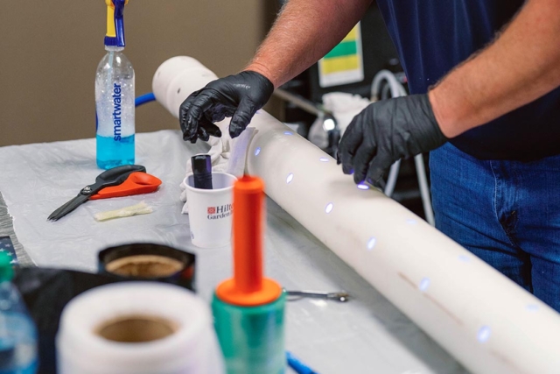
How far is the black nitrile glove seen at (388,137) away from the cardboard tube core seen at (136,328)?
1.8 ft
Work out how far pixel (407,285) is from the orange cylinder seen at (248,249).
1.0 ft
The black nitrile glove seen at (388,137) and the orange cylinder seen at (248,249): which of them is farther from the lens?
the black nitrile glove
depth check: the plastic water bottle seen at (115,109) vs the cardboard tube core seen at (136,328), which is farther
the plastic water bottle
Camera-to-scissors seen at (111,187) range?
5.8 ft
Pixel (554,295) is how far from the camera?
5.4 ft
